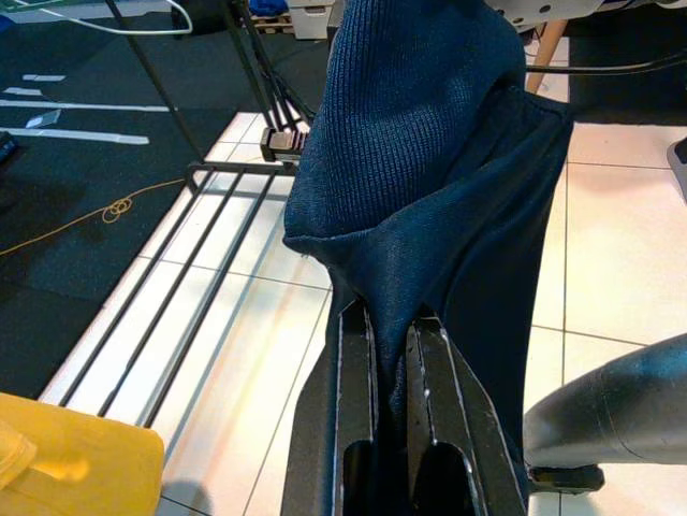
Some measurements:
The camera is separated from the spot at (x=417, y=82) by 11.5cm.
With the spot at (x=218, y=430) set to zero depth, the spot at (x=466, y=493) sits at -86.7cm.
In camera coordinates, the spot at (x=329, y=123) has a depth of 10.3cm.
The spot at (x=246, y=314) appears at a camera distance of 109.8cm.
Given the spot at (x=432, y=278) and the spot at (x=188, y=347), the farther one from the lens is the spot at (x=188, y=347).
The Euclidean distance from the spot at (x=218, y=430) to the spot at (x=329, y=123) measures 95.9cm.
